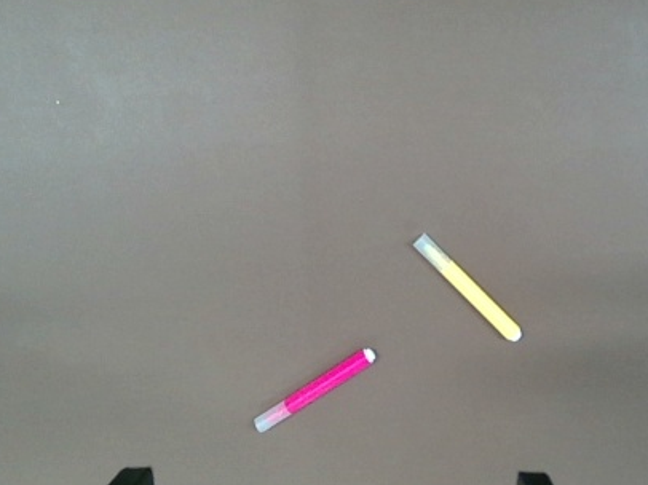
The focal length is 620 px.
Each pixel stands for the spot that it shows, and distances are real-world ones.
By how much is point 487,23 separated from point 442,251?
204 millimetres

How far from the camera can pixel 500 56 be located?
21.00 inches

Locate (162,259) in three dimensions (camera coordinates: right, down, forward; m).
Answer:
(-0.149, 0.016, 0.590)

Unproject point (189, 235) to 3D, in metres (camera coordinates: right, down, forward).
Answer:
(-0.123, -0.006, 0.584)

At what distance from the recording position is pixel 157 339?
602 mm

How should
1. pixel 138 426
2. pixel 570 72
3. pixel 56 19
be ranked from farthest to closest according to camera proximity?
pixel 138 426 → pixel 56 19 → pixel 570 72

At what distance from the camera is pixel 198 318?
0.595 metres

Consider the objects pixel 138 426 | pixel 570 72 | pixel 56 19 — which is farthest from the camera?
pixel 138 426

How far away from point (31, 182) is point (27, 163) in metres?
0.017

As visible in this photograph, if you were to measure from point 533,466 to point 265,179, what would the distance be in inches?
14.96

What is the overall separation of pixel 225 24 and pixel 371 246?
0.763ft

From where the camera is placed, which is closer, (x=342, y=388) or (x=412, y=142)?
(x=412, y=142)

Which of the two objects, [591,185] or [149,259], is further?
[149,259]

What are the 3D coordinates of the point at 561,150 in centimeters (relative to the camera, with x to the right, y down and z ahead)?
(21.3, -8.2, 53.9)

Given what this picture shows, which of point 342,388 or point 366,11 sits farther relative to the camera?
point 342,388

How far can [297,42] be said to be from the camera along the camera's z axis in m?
0.549

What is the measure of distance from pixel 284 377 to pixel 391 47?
12.60 inches

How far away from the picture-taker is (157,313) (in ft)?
1.961

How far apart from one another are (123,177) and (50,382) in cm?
21.4

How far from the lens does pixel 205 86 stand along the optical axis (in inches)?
22.14

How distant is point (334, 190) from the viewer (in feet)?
1.853

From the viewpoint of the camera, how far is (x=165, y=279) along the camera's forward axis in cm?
59.2

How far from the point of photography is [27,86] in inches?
22.74
